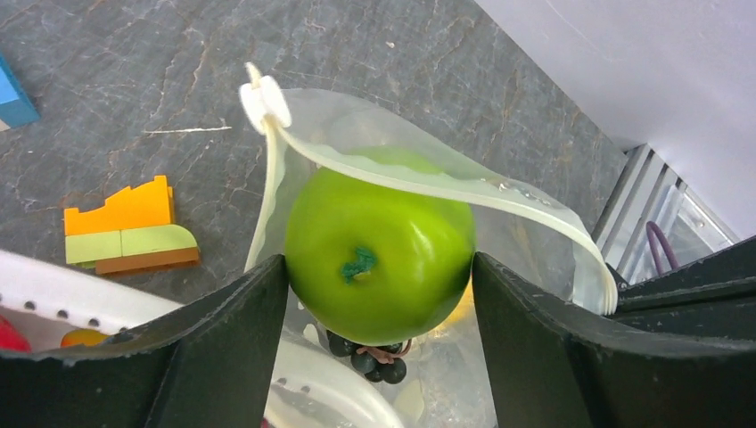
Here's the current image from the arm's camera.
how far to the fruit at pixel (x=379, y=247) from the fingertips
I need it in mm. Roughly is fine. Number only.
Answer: 27
